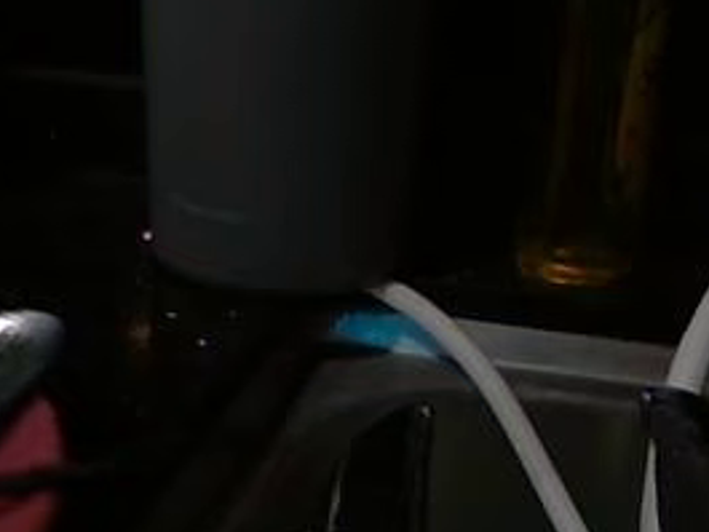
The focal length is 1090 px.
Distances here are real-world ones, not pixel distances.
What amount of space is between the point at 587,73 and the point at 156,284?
0.652 feet

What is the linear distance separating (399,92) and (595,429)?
0.520ft

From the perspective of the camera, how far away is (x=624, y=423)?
43.9 cm

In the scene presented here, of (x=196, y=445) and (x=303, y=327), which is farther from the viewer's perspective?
(x=303, y=327)

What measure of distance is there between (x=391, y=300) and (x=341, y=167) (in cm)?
6.4

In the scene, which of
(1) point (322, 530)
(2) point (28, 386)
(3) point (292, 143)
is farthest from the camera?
(3) point (292, 143)

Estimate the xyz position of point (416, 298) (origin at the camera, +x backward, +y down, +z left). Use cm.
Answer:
(-45.9, 1.3, -2.7)

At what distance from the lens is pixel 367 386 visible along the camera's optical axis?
44.2 cm

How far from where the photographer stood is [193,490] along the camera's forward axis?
1.097 feet

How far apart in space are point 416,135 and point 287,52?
0.225 ft

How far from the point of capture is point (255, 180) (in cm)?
43.0

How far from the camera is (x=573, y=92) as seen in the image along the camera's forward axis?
0.455 metres

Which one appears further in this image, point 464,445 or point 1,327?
point 464,445

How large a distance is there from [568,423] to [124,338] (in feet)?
0.588

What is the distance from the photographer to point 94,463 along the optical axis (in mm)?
309

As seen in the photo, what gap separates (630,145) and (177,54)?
7.53 inches

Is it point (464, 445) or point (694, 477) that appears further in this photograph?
point (464, 445)

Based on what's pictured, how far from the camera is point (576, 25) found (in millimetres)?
444

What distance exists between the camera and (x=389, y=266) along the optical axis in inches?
18.09

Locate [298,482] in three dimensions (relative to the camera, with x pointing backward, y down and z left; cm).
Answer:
(-40.2, 7.9, 2.0)

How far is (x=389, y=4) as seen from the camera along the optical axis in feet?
1.359

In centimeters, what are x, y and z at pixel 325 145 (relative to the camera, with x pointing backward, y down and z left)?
(-42.6, -4.7, 1.0)

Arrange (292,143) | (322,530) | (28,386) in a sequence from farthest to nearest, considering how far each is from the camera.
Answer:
1. (292,143)
2. (28,386)
3. (322,530)
